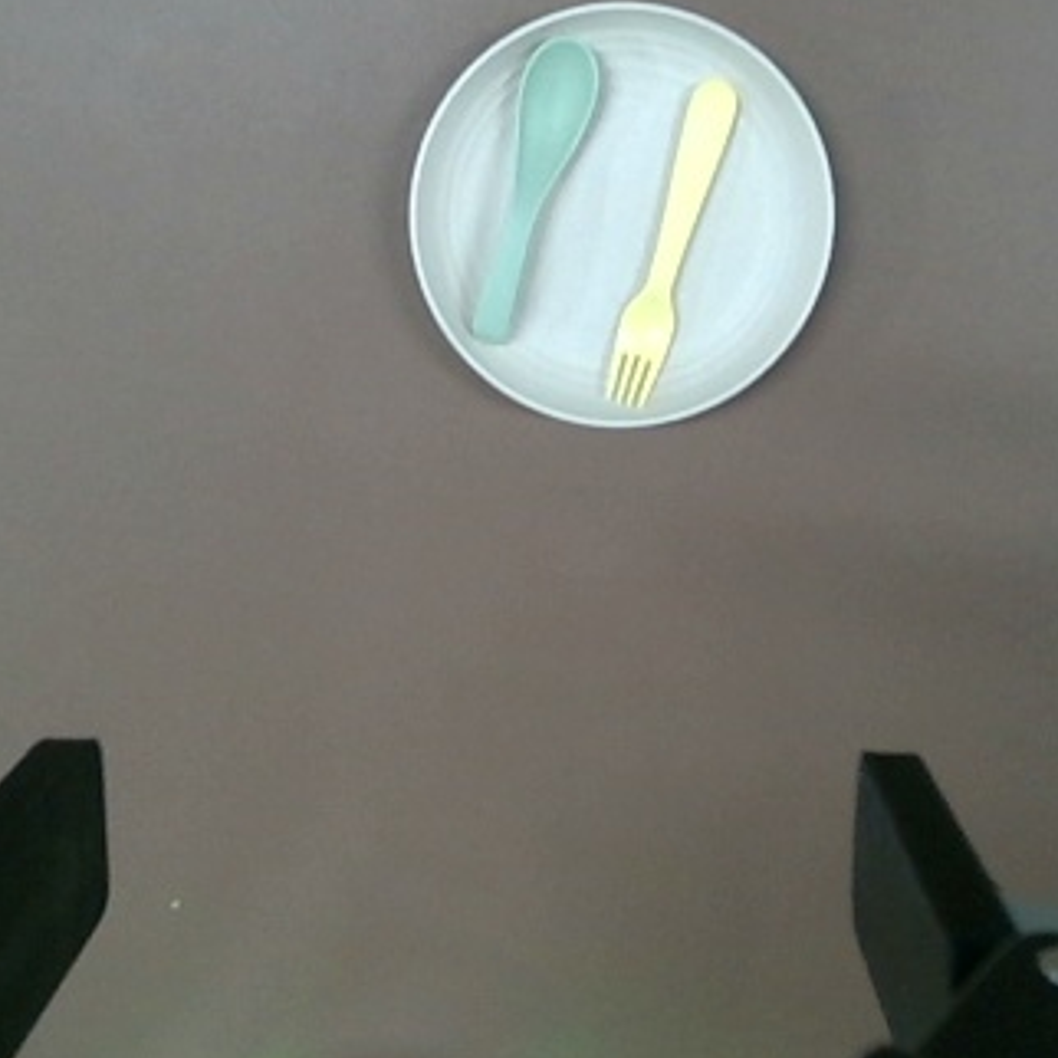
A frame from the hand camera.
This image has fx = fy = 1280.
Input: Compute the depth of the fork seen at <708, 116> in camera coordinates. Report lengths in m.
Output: 0.604 m
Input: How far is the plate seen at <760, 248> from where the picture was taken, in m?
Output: 0.617 m
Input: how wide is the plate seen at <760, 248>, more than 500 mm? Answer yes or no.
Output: no
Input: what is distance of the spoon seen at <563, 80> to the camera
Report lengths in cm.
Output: 60.2 cm
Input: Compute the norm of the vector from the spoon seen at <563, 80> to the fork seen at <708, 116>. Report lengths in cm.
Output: 7.1 cm
